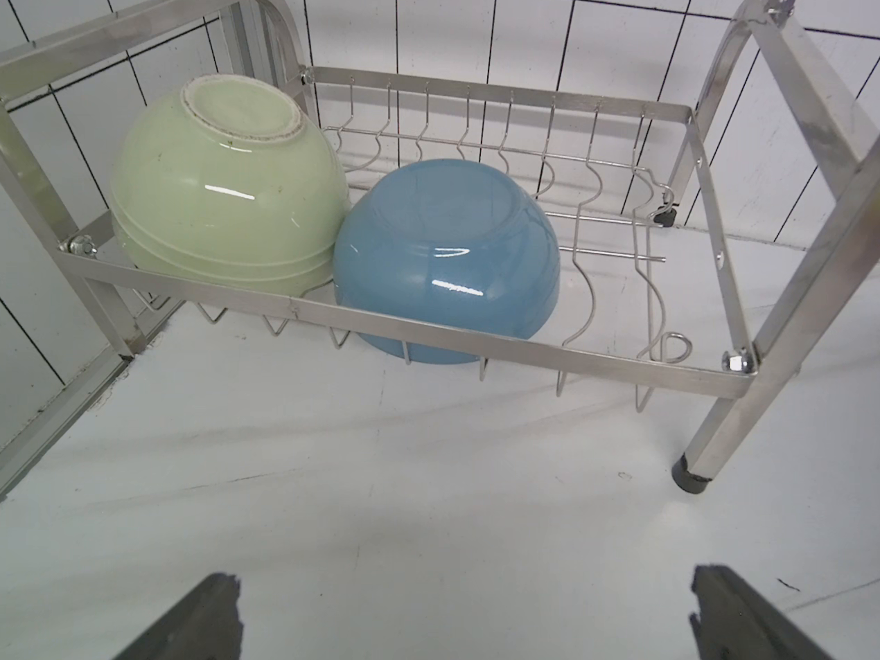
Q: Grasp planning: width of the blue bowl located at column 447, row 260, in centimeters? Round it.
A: 9 cm
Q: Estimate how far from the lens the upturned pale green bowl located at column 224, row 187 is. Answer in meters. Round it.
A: 0.18 m
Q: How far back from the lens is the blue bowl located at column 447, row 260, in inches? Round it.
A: 7 in
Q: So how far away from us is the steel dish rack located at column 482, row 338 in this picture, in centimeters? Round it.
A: 18 cm
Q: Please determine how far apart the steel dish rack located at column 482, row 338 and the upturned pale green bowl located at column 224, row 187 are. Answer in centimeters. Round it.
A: 12 cm
